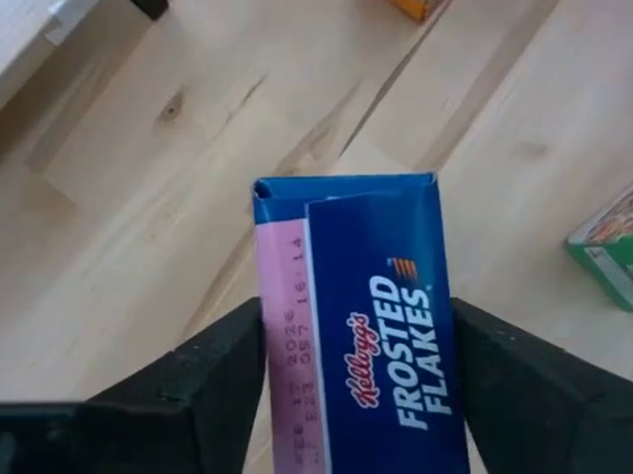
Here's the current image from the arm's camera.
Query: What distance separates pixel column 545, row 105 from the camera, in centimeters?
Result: ~21.0 cm.
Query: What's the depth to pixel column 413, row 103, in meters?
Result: ~0.212 m.
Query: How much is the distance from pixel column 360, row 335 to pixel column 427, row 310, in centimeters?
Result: ~1.5 cm.
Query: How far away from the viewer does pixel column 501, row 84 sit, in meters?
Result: ~0.211 m.
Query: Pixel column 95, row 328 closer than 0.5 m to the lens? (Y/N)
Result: Y.
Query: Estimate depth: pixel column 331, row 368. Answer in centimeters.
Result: ~8.5 cm.
